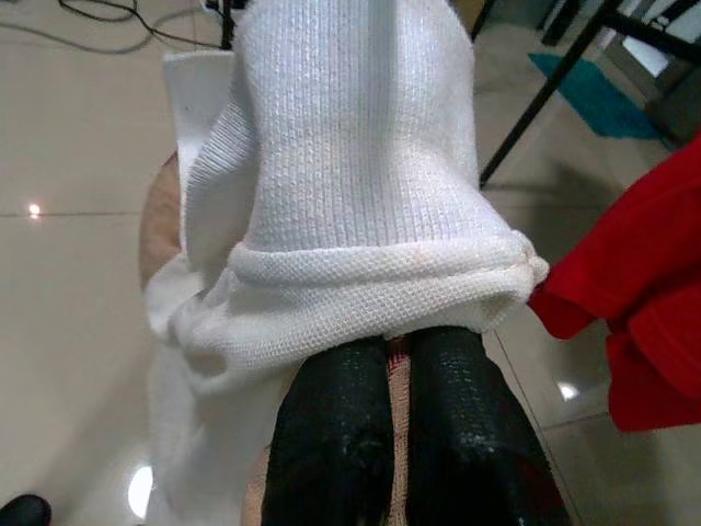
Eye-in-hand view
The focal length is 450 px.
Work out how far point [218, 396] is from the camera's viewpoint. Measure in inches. roughly 3.8 in
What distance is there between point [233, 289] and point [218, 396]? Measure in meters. roughly 0.028 m
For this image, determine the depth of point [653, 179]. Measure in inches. roughly 13.5 in
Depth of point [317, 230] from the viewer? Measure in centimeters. roughly 7.4 cm
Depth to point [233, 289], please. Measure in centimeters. roughly 8.3 cm
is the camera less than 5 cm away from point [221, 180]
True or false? false
